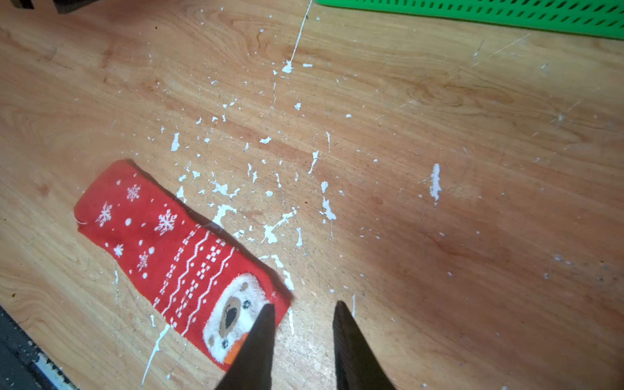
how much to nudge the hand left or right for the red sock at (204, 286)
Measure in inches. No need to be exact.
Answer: left by 3
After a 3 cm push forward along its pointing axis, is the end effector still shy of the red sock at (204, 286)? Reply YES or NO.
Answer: YES.
